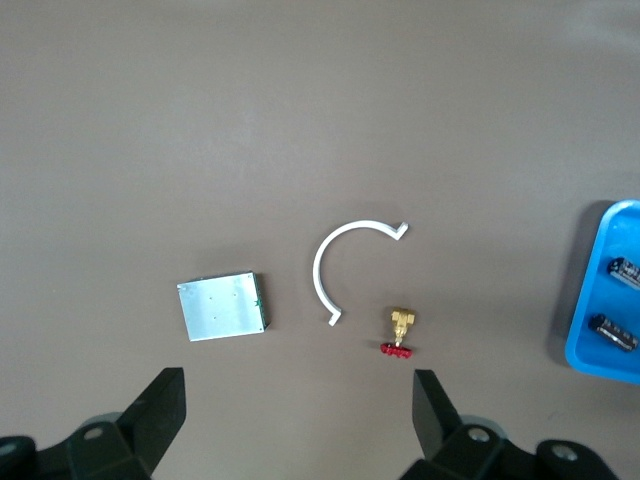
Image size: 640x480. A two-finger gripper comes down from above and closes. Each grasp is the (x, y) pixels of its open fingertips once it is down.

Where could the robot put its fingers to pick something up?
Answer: [[387, 328], [412, 330]]

